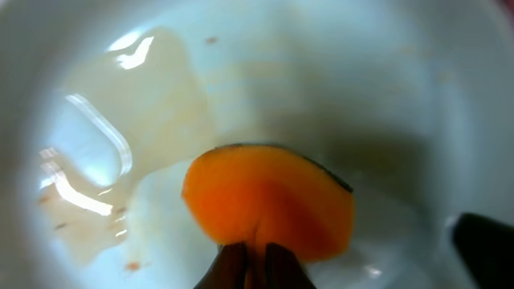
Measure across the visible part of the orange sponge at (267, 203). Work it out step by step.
Physical span: about 3.5 cm
Endpoints: (262, 255), (273, 146)
Span in pixels = sqrt((273 - 262)^2 + (255 - 146)^2) = 110 px
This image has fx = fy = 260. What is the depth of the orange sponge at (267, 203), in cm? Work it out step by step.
Depth = focal length * physical span / span in pixels = 260 * 3.5 / 110 = 8.3 cm
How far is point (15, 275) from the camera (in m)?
0.10
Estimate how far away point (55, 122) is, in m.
0.09
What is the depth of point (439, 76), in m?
0.09
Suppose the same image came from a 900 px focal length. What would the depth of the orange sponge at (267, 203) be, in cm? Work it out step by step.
Depth = focal length * physical span / span in pixels = 900 * 3.5 / 110 = 28.6 cm
